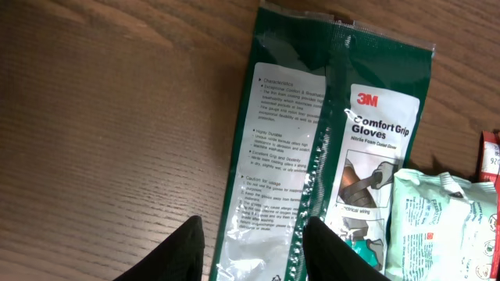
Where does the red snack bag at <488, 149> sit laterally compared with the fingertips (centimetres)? right 19.1
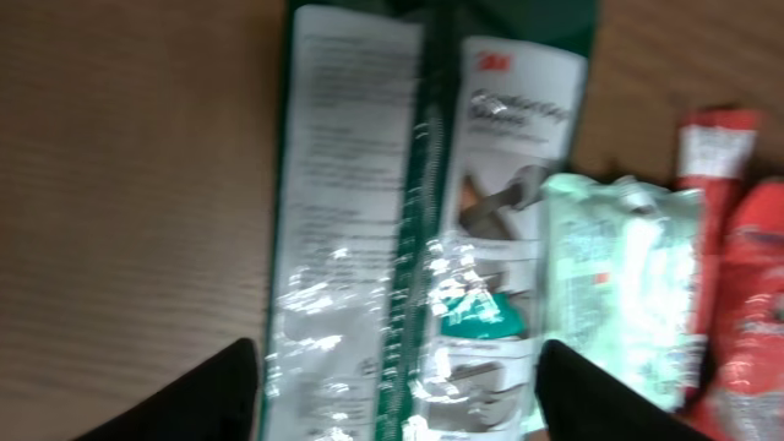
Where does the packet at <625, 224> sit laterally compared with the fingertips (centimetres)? right 10.6
